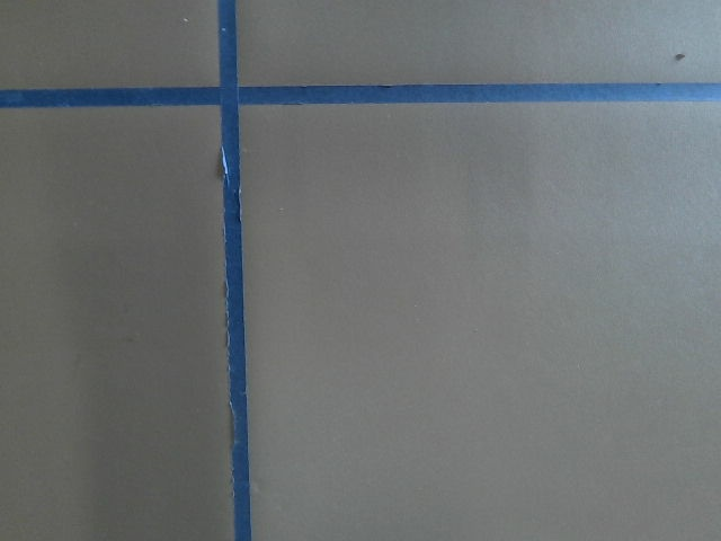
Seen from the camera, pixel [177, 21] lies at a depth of 0.292 m.
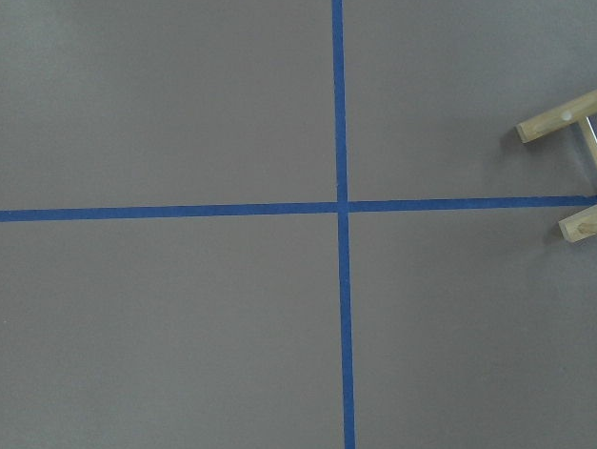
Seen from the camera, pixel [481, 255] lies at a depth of 0.409 m.
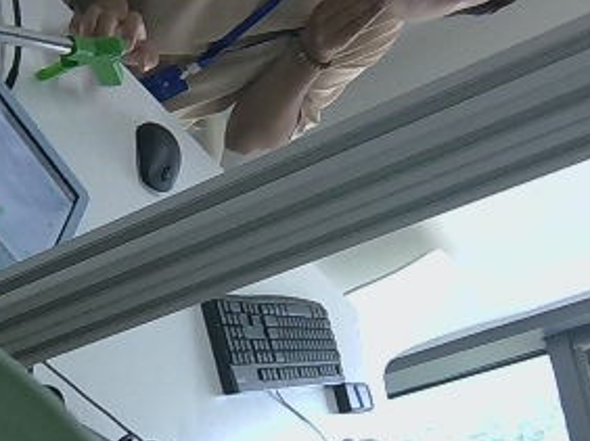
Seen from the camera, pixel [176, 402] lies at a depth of 1.167 m.
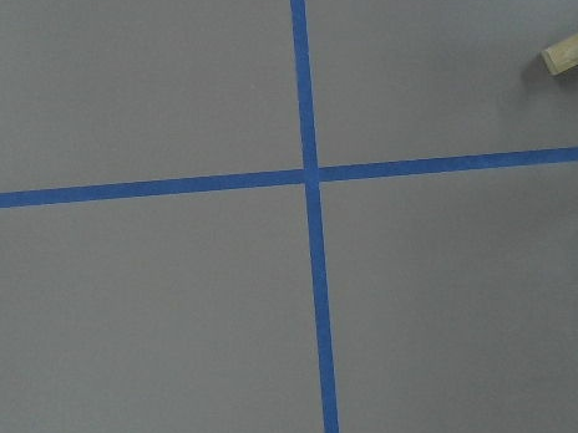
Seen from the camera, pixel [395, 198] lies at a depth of 0.394 m.
